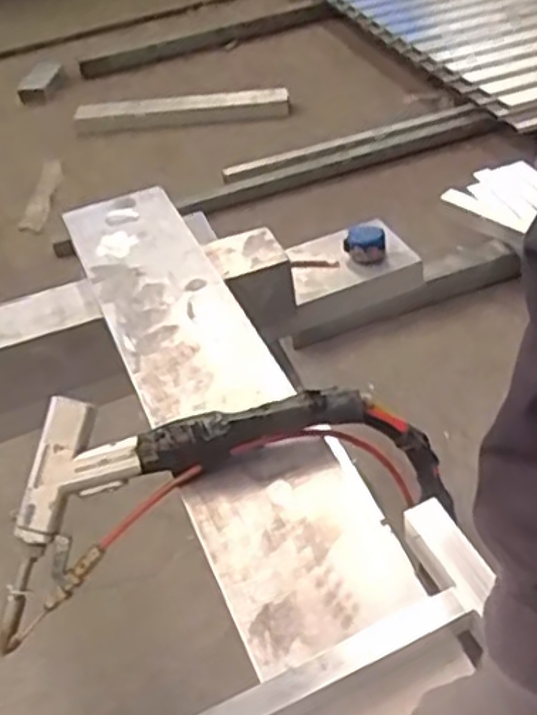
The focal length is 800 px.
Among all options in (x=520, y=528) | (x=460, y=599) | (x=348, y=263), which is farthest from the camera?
(x=348, y=263)

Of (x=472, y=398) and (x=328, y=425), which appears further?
(x=472, y=398)

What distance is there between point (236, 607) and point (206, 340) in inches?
14.59

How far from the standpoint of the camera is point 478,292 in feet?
7.54

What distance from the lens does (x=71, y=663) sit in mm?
1493

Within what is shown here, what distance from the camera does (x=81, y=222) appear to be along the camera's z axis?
1.21 meters

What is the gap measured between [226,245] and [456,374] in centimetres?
97.0

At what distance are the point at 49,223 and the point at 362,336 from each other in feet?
4.02

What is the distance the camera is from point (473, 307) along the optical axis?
7.346ft

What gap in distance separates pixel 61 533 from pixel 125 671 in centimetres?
79.5

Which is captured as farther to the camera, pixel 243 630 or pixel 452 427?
pixel 452 427

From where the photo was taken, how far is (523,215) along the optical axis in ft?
8.21

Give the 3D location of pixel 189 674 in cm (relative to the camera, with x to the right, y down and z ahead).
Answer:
(-14.2, 57.7, 145.8)

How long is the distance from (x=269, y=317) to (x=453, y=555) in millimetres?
645

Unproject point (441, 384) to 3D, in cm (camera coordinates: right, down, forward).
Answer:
(42.9, 6.7, 196.1)

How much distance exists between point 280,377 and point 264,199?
2.00 m

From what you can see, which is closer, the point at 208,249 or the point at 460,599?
the point at 460,599

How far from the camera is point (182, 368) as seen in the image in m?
0.92

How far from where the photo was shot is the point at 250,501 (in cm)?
75.0

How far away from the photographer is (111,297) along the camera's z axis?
1.05m

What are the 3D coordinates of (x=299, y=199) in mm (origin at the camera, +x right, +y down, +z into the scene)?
(106, -529, 2720)

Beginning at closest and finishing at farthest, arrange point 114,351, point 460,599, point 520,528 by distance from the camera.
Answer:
point 520,528 → point 460,599 → point 114,351

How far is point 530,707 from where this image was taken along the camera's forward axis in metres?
0.46
